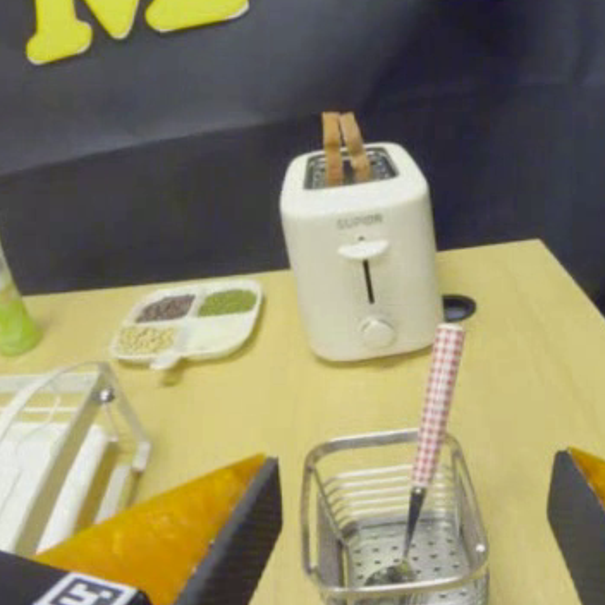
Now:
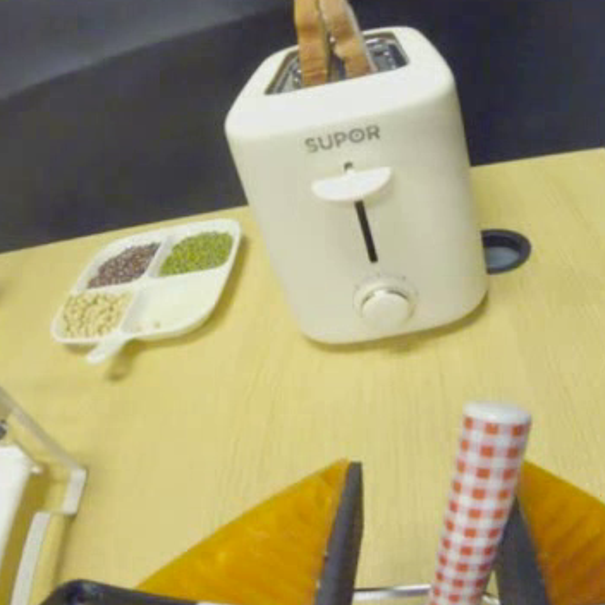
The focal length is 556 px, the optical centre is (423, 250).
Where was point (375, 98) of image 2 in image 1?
[377, 197]
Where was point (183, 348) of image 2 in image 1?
[221, 365]
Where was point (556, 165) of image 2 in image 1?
[500, 252]
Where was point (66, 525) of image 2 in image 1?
[135, 477]
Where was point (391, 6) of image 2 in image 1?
[382, 119]
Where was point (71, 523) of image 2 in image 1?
[138, 477]
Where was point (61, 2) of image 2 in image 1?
[112, 85]
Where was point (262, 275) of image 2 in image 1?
[281, 318]
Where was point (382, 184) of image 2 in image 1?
[381, 251]
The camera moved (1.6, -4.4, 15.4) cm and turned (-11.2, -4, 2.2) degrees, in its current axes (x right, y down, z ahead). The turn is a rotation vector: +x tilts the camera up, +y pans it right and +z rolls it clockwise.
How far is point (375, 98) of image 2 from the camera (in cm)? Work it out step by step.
Match in image 1: (377, 197)
Lens distortion: too large to triangulate
Depth ≈ 25.2 cm
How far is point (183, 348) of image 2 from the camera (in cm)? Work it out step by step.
Match in image 1: (221, 365)
Lens distortion: too large to triangulate
Depth ≈ 35.6 cm
